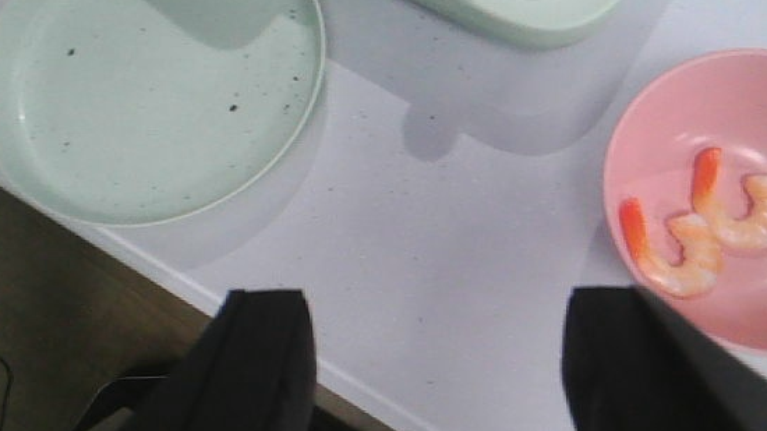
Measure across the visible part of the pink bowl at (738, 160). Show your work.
Real size ≈ 12.8 cm
Edges: (738, 50), (738, 343)
Size in pixels = 343 - 50 = 293 px
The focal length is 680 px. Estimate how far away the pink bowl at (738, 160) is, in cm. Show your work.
Depth = focal length * real size / size in pixels = 680 * 12.8 / 293 = 29.7 cm
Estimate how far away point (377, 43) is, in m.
0.38
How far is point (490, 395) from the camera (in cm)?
32.2
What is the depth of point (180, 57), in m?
0.38
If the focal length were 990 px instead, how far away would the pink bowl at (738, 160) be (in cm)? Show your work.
Depth = focal length * real size / size in pixels = 990 * 12.8 / 293 = 43.2 cm
